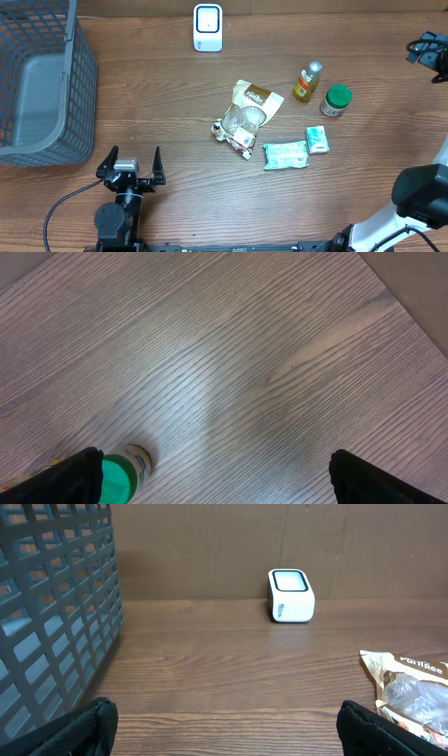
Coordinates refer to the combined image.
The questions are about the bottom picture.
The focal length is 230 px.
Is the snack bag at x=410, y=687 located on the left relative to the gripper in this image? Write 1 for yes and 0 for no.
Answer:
0
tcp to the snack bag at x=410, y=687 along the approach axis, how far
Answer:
15.1 centimeters
